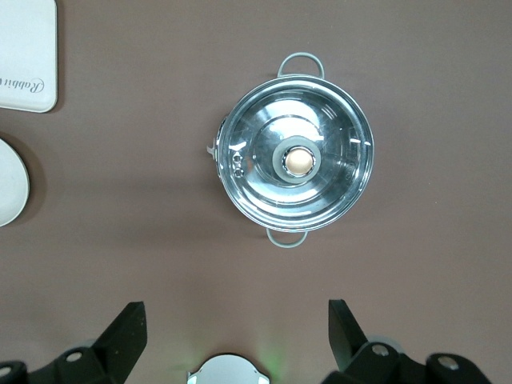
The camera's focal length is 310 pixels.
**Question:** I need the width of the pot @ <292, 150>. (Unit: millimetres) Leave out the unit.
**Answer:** 241

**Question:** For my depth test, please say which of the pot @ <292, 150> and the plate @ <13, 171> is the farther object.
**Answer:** plate

